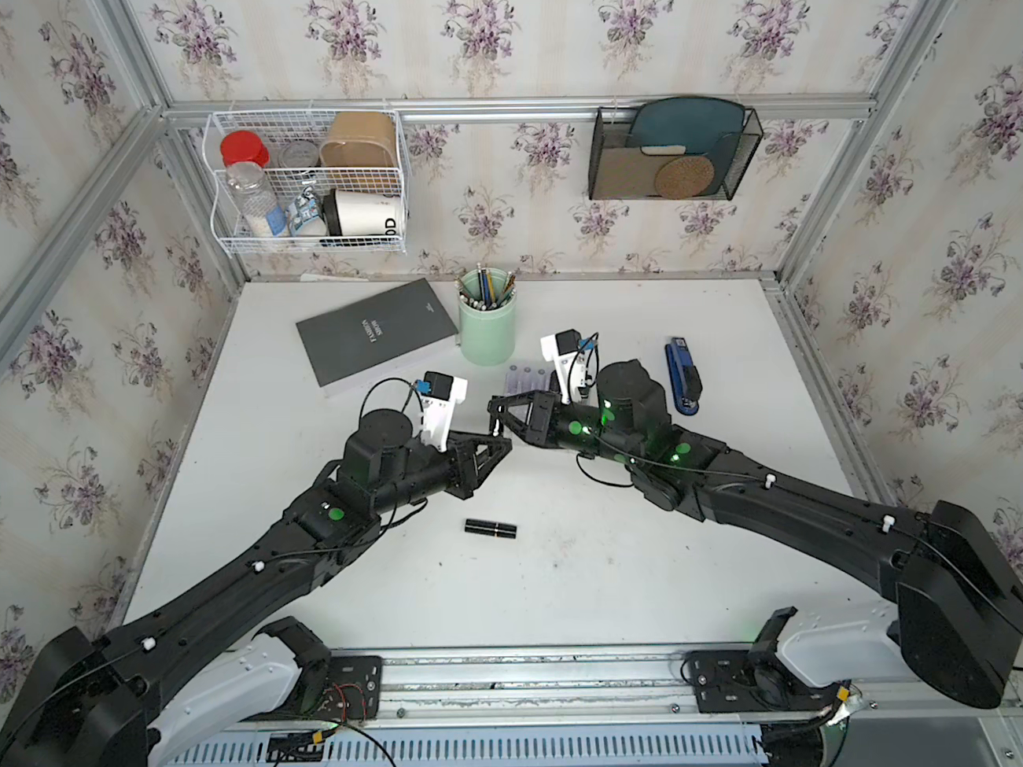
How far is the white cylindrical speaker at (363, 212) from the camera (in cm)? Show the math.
Physical span: about 12.8 cm
Edges: (323, 212), (403, 212)
Span in the image = 403 - 323 = 80 px
Focal length: about 570 px
Depth = focal length * physical span / span in the image = 570 * 12.8 / 80 = 91.2 cm
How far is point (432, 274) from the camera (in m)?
1.266
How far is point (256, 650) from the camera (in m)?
0.612
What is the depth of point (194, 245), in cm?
110.4
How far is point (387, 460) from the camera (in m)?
0.593
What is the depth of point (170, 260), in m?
1.026
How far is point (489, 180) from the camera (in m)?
1.103
